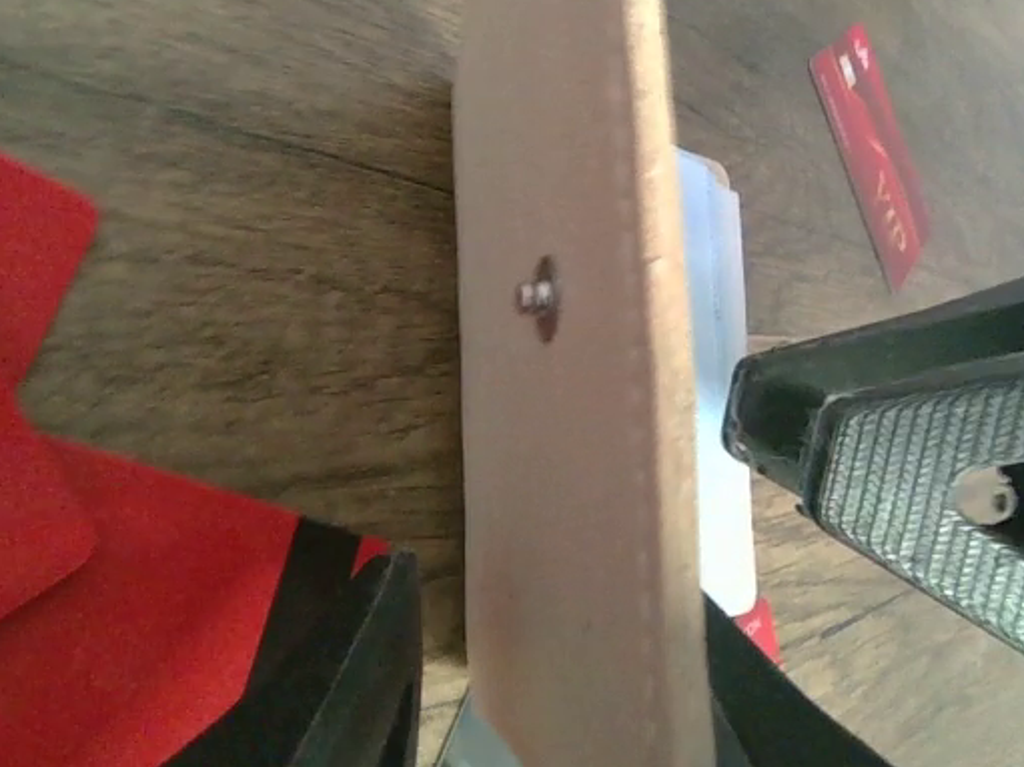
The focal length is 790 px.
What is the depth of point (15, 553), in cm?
8.4
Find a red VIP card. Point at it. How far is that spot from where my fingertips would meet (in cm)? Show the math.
Where the fingertips would meet: at (520, 599), depth ≈ 9.5 cm
Red VIP card: at (852, 91), depth ≈ 27.0 cm
Forward = object depth - fingertip depth = 27.0 - 9.5 = 17.5 cm
Right of the fingertips ≈ 11.6 cm
Down from the fingertips ≈ -11.2 cm
Distance = √(forward² + right² + down²) = √(17.5² + 11.6² + (-11.2)²) = 23.8 cm
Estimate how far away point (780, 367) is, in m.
0.114
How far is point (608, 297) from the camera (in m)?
0.064
